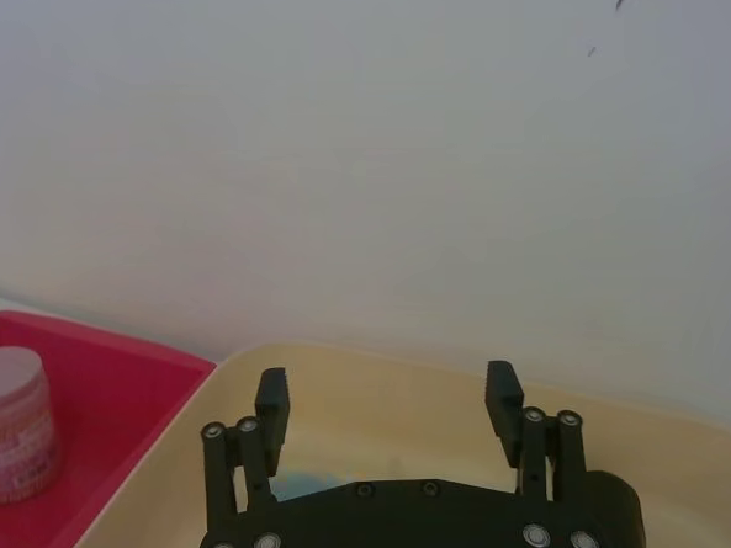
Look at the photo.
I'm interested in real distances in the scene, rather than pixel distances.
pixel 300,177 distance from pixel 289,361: 12.8 cm
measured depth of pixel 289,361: 33.5 cm
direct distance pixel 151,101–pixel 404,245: 20.5 cm
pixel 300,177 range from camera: 33.7 cm
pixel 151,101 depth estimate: 33.8 cm
